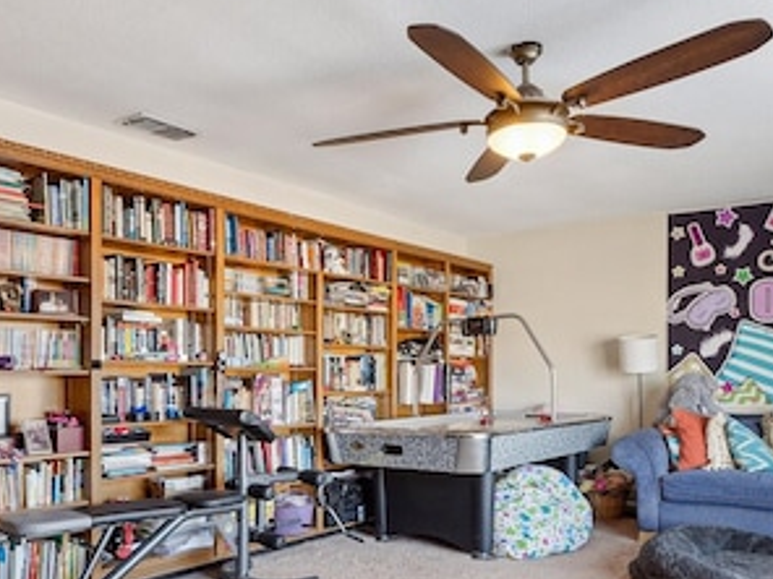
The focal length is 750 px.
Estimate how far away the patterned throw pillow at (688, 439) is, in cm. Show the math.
Edge pixels: (684, 408), (685, 470)
Physical span ≈ 38.7 cm
Apparent span = √((685 - 684)² + (470 - 408)²) = 62 px
Distance = focal length · physical span / apparent span = 750 · 38.7 / 62 = 468.1 cm
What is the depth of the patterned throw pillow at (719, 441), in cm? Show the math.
Edge pixels: (717, 412), (722, 470)
Physical span ≈ 35.8 cm
Apparent span = √((722 - 717)² + (470 - 412)²) = 58 px
Distance = focal length · physical span / apparent span = 750 · 35.8 / 58 = 462.9 cm
